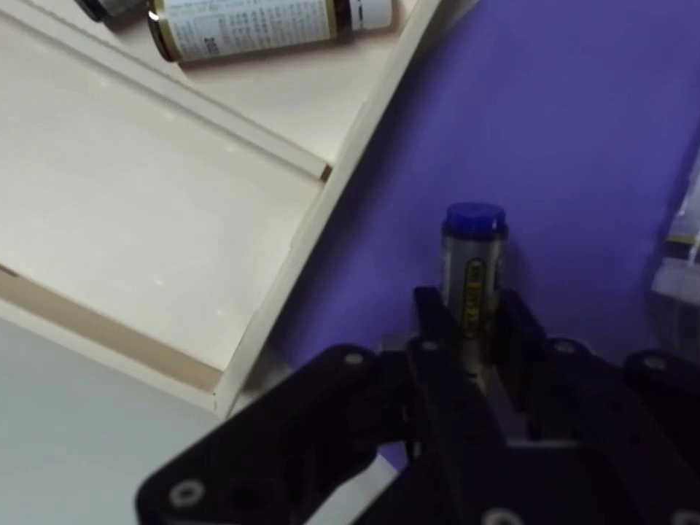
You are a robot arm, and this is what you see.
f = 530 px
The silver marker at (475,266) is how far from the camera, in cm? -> about 15.4 cm
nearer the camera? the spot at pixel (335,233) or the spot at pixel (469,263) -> the spot at pixel (469,263)
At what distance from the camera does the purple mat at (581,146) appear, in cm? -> about 20.1 cm
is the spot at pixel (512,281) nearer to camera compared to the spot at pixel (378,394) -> no
